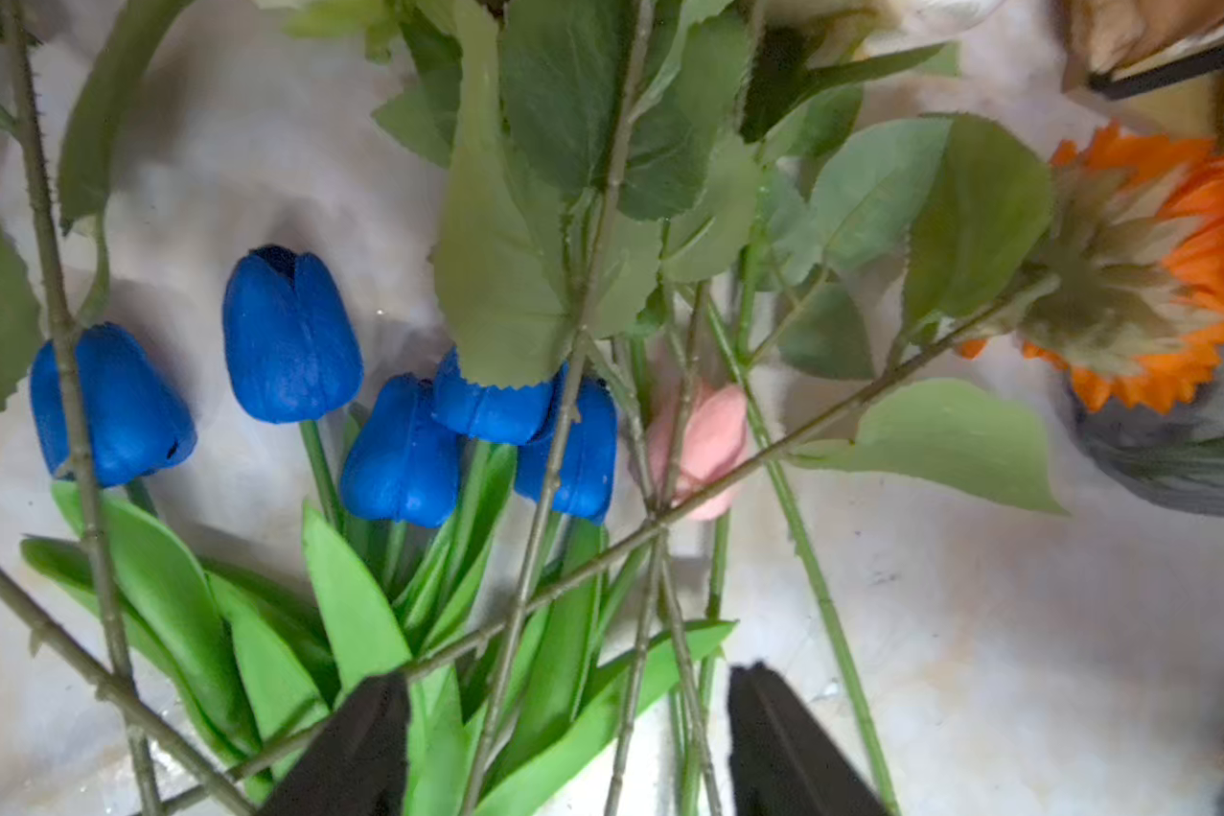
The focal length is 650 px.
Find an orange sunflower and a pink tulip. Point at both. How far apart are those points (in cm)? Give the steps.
Orange sunflower: pixel (1153, 247), depth ≈ 19.9 cm
Pink tulip: pixel (719, 420), depth ≈ 20.4 cm
Difference in the image plane ≈ 14.2 cm
Depth difference = 20.4 - 19.9 = 0.5 cm
Total distance = √(difference in the image plane² + depth difference²) = √(14.2² + 0.5²) = 14.2 cm
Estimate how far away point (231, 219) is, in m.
0.20
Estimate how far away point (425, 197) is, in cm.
21.2
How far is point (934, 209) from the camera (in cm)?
23.8
